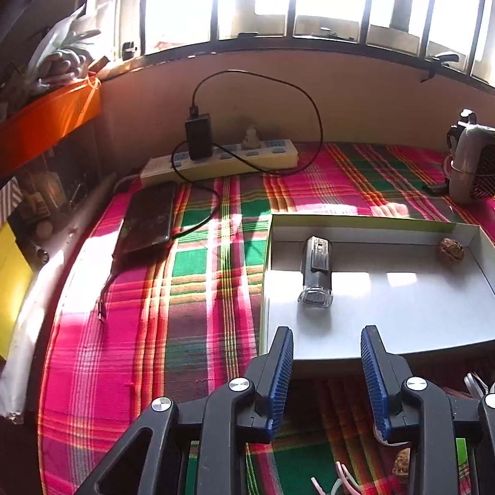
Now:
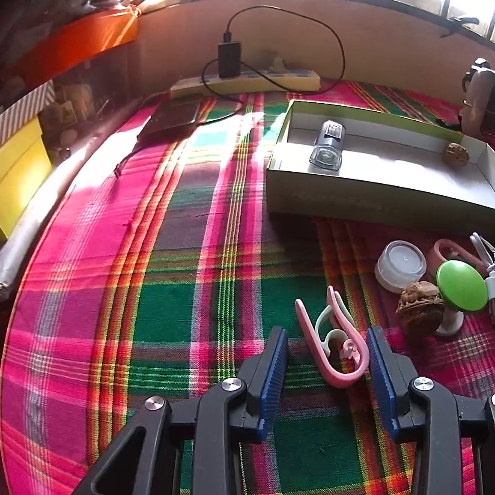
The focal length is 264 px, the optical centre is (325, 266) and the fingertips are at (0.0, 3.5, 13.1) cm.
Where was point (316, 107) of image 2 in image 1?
[297, 218]
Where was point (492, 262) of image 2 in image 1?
[484, 393]
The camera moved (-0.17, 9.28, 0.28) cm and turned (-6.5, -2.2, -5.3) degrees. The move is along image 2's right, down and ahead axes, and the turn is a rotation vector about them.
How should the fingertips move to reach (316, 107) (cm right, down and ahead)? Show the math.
Same point in image 1: (297, 218)
Lens distortion: too large to triangulate
Depth by eye ≈ 24.3 cm
Right of the camera ≈ -1.0 cm
Down from the camera ≈ -16.9 cm
From the fingertips = (right, down, depth) - fingertips = (-1.0, -16.9, 24.3) - (0.0, 3.5, 13.1) = (-1.0, -20.4, 11.2) cm
Between the fingers? no
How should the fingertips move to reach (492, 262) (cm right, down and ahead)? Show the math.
Same point in image 1: (484, 393)
Lens distortion: too large to triangulate
Depth by eye ≈ 15.0 cm
Right of the camera ≈ 11.0 cm
Down from the camera ≈ -0.3 cm
From the fingertips = (right, down, depth) - fingertips = (11.0, -0.3, 15.0) - (0.0, 3.5, 13.1) = (11.0, -3.8, 1.9) cm
Between the fingers? no
